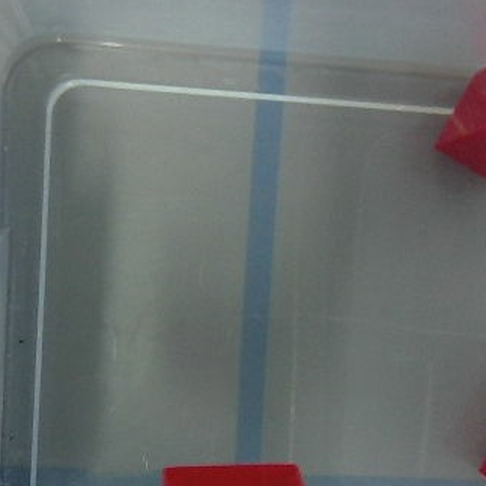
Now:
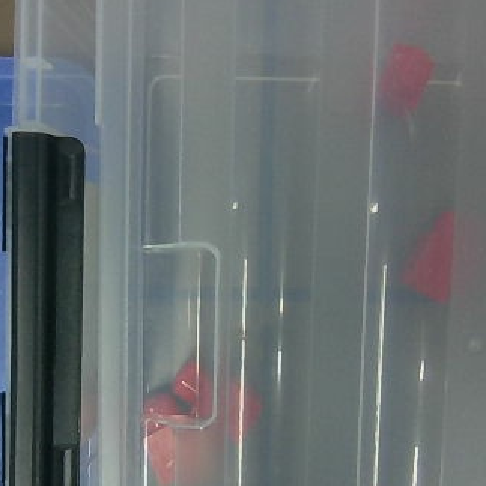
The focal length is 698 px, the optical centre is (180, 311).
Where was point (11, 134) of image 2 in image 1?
out of view
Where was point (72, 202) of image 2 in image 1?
out of view
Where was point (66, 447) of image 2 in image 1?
out of view
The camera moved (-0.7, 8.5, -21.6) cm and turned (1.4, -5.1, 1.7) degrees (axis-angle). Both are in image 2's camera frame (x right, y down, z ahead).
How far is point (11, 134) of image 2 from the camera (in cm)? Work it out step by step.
Match in image 1: out of view, so can't triangulate
Depth ≈ 31.4 cm
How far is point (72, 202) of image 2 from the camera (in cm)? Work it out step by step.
Match in image 1: out of view, so can't triangulate
Depth ≈ 31.9 cm
